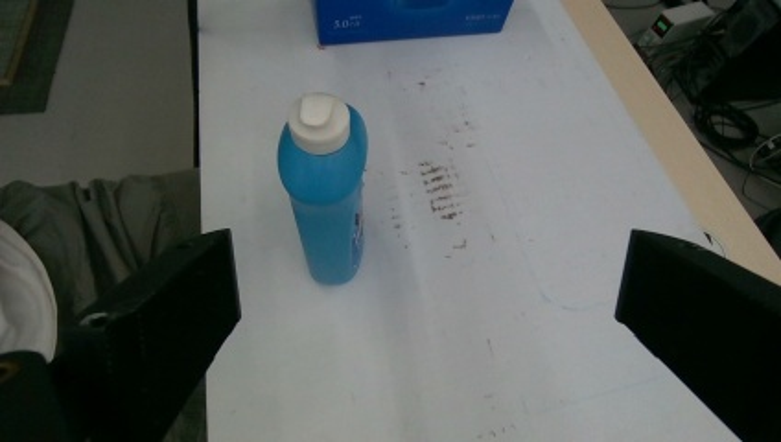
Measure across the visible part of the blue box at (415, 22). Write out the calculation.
Real size: about 24.2 cm
Endpoints: (317, 22), (503, 22)
Size in the image = 503 - 317 = 186 px
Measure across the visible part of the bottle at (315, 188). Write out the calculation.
Real size: about 4.4 cm
Endpoints: (286, 188), (361, 188)
Size in the image = 361 - 286 = 75 px
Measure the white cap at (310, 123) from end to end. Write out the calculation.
Real size: about 3.1 cm
Endpoints: (288, 123), (349, 123)
Size in the image = 349 - 288 = 61 px
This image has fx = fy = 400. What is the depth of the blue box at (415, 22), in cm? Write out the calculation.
Distance from the camera = focal length * real size / size in the image = 400 * 24.2 / 186 = 52.0 cm
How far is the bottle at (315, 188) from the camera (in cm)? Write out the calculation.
Distance from the camera = focal length * real size / size in the image = 400 * 4.4 / 75 = 23.5 cm
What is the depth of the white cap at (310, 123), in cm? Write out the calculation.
Distance from the camera = focal length * real size / size in the image = 400 * 3.1 / 61 = 20.3 cm
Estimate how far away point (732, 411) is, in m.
0.069
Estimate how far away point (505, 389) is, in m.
0.337
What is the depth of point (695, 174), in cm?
48.2
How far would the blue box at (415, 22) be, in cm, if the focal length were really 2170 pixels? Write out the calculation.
Distance from the camera = focal length * real size / size in the image = 2170 * 24.2 / 186 = 282.3 cm
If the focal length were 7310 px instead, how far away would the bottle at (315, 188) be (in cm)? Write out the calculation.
Distance from the camera = focal length * real size / size in the image = 7310 * 4.4 / 75 = 428.9 cm
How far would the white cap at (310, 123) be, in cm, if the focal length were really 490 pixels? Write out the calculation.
Distance from the camera = focal length * real size / size in the image = 490 * 3.1 / 61 = 24.9 cm
